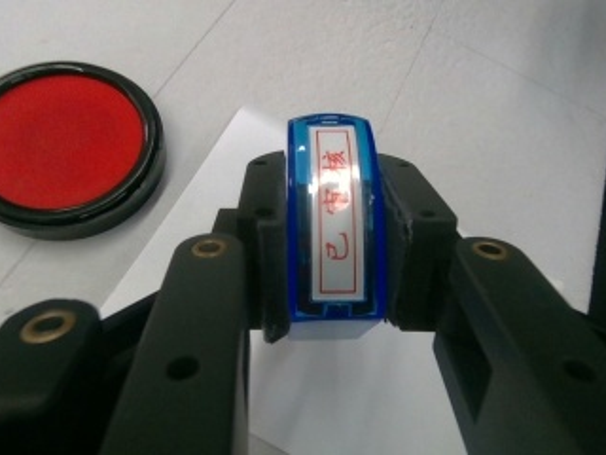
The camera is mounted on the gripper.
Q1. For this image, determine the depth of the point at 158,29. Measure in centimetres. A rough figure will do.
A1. 18 cm.

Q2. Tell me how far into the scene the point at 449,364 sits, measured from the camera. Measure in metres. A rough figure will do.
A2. 0.08 m.

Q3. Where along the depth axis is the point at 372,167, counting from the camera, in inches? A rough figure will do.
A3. 4 in.

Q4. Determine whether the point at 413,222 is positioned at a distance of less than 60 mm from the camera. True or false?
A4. False.

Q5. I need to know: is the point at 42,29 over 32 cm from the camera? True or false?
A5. False.

